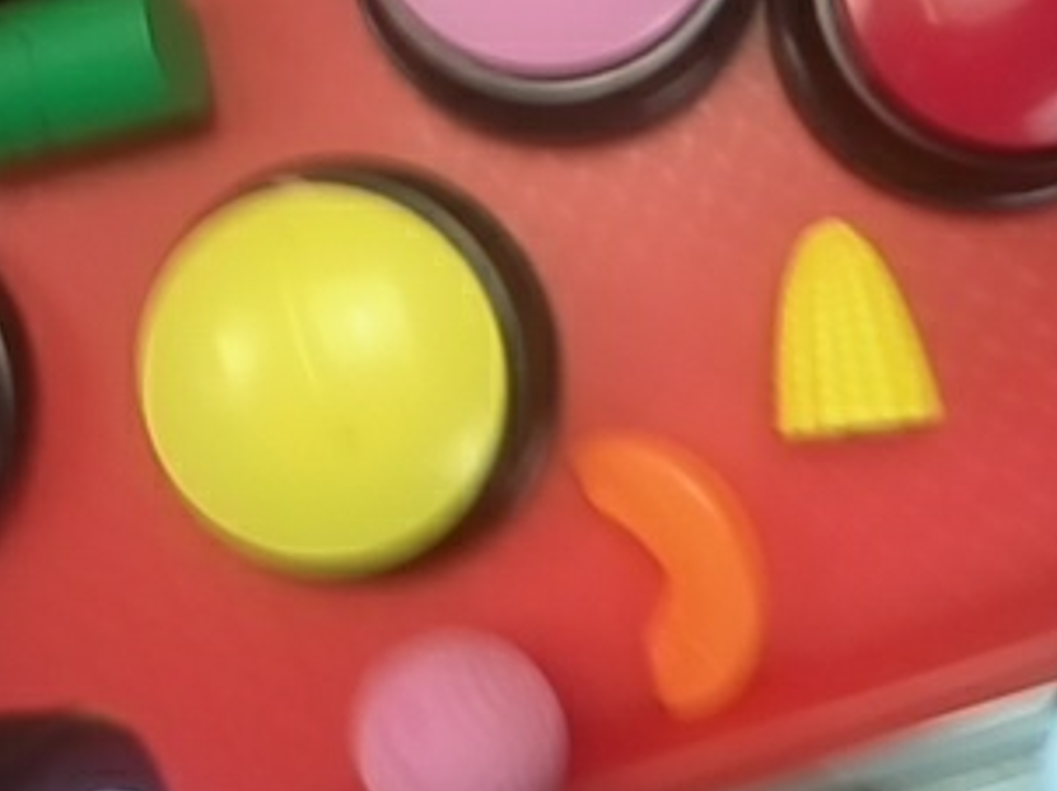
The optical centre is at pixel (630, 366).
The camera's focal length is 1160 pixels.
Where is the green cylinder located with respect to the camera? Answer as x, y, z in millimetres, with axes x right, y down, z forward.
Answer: (-111, -60, 228)
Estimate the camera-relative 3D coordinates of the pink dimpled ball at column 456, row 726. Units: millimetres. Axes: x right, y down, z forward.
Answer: (-34, 70, 223)
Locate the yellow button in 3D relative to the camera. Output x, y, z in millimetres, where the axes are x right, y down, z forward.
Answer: (-58, -4, 219)
